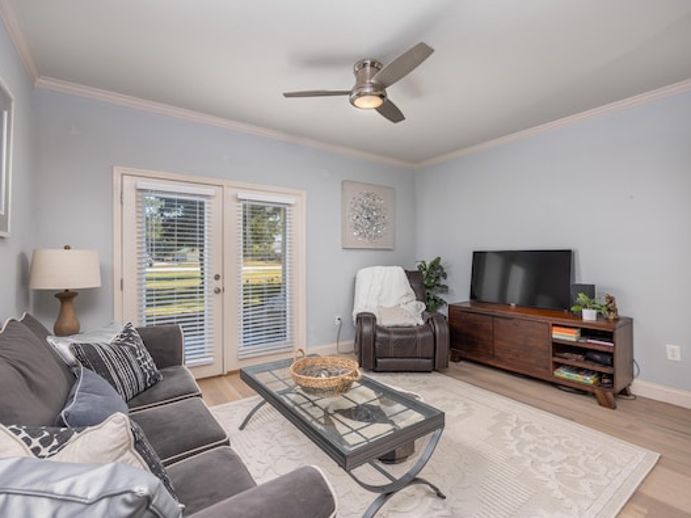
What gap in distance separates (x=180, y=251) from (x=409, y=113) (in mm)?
2508

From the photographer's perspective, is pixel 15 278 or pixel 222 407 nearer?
pixel 15 278

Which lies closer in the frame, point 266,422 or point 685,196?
point 266,422

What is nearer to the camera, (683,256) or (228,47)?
(228,47)

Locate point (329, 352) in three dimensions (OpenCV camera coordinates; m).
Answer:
(-0.20, 1.12, 4.01)

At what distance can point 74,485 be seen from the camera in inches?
21.3

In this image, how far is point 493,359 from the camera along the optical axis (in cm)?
342

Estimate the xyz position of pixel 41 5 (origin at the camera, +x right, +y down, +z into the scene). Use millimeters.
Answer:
(-1680, -1395, 1773)

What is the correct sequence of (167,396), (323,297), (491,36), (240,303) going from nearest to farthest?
1. (167,396)
2. (491,36)
3. (240,303)
4. (323,297)

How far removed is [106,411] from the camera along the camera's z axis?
106 cm

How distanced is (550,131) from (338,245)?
8.27 feet

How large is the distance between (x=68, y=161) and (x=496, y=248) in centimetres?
425

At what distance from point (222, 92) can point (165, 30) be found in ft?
2.45

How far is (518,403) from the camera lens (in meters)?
2.73

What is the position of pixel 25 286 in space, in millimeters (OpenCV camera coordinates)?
(-2245, 193, 2241)

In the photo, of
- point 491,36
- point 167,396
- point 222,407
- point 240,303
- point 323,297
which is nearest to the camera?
point 167,396

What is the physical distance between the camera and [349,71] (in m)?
2.46

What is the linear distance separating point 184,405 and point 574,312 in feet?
10.4

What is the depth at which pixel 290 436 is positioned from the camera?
7.13ft

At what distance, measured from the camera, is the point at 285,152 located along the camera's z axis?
3.71 meters

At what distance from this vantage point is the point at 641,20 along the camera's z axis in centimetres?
202

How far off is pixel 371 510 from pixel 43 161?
3.24 m

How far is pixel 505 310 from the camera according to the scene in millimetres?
3455
